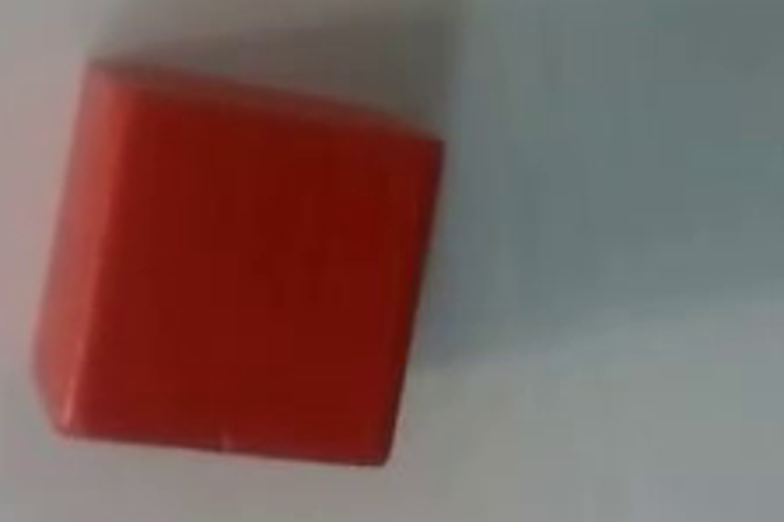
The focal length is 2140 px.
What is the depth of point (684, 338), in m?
0.225
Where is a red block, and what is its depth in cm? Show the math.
Location: (243, 222)
Edge pixels: (58, 242), (416, 307)
Apparent size = √((416 - 58)² + (307 - 242)²) = 364 px
Physical size ≈ 3.2 cm
Depth = focal length × physical size / apparent size = 2140 × 3.2 / 364 = 18.8 cm
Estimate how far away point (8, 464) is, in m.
0.202
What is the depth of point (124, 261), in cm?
18.2
